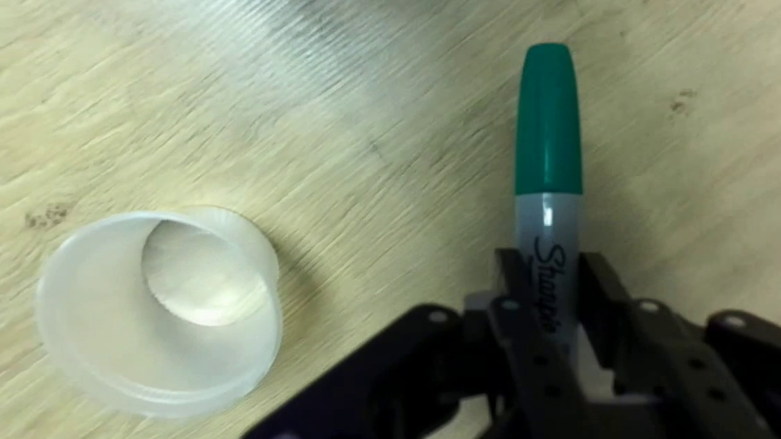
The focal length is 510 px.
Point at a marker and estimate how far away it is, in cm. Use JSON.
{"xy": [546, 142], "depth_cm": 16.4}
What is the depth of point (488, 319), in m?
0.123
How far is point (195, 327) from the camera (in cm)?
33.9
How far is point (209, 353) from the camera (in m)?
0.321
